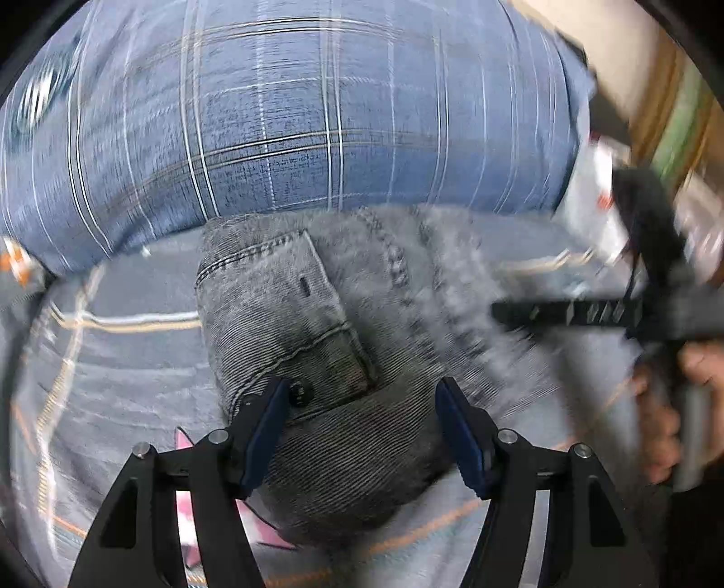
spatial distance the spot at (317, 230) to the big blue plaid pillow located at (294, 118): 0.18 metres
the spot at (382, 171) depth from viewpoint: 0.33 metres
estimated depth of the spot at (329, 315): 0.14 metres
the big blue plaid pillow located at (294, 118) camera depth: 0.25 metres
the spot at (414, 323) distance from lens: 0.16 metres
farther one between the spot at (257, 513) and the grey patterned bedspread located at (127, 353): The grey patterned bedspread located at (127, 353)
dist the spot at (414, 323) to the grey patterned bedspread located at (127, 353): 0.23 metres
